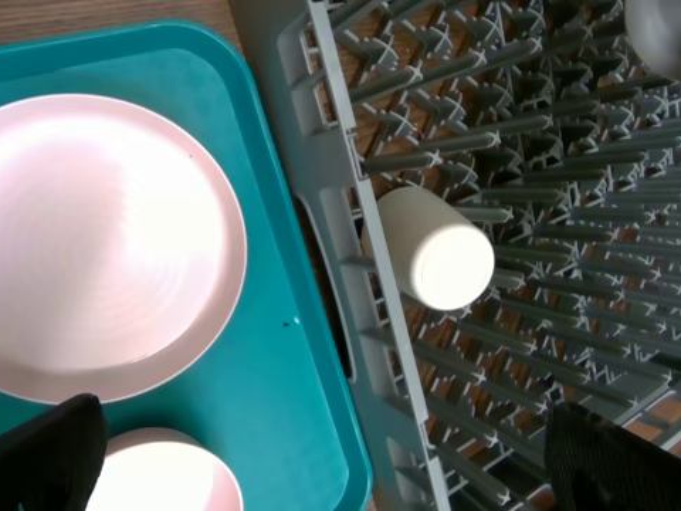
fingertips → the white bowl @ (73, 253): 250 millimetres
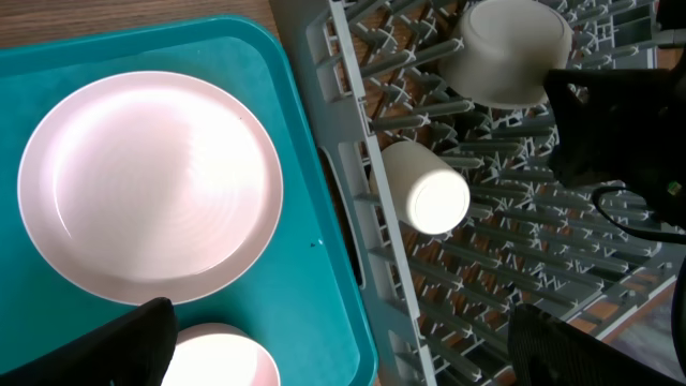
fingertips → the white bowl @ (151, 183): 251 millimetres
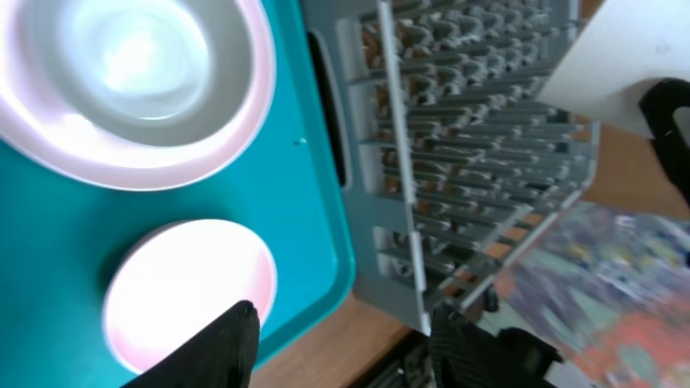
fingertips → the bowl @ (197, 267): 234 millimetres
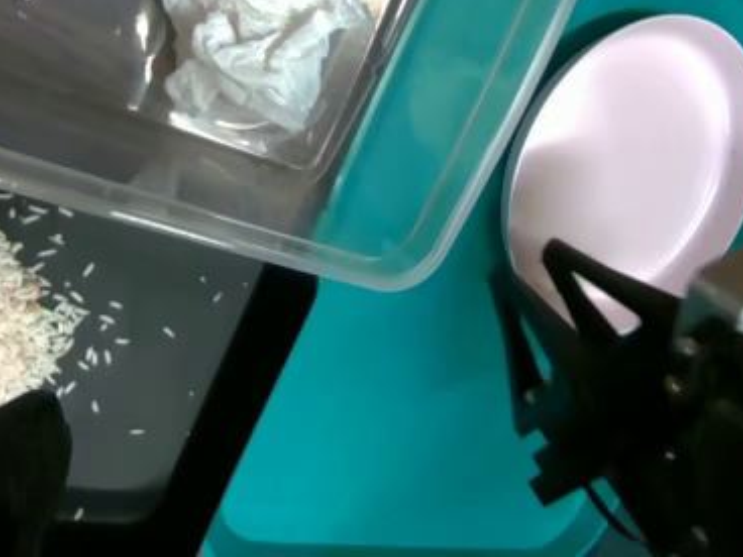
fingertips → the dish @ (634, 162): 327 millimetres
